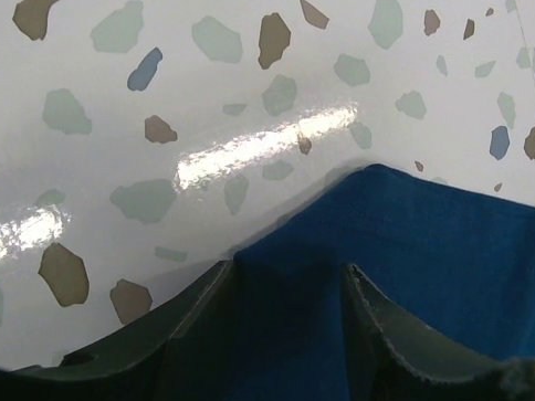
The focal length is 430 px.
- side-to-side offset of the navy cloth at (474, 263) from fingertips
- 7.9 cm to the right
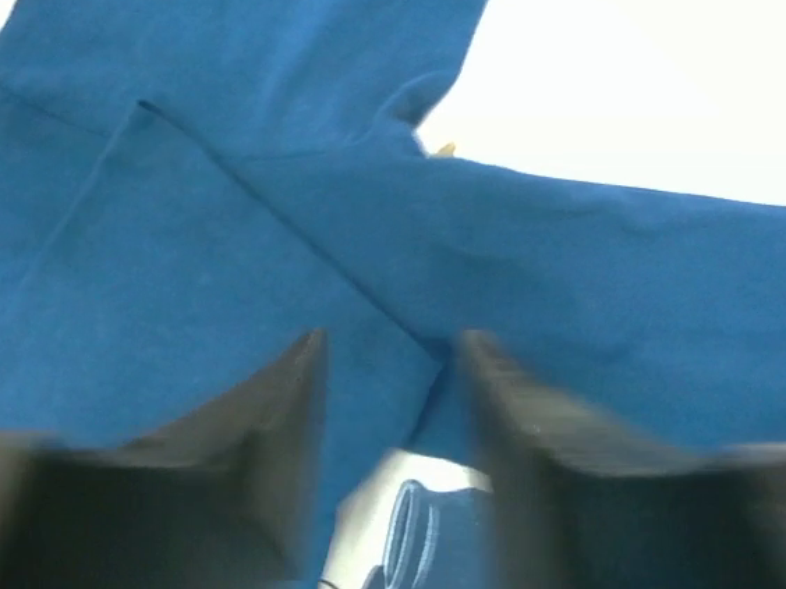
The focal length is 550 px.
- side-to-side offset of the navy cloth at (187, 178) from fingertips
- 8.2 cm to the left
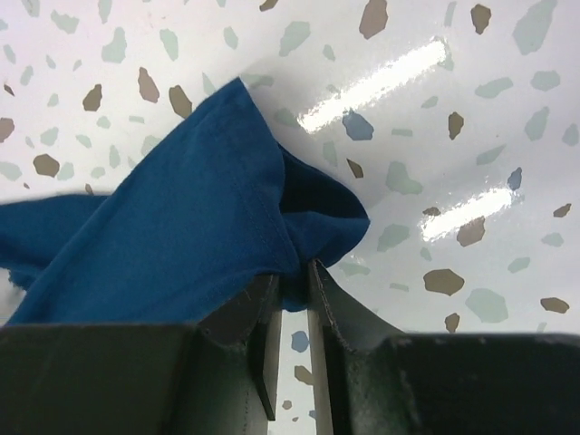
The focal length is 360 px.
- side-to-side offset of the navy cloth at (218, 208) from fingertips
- 4.1 cm to the left
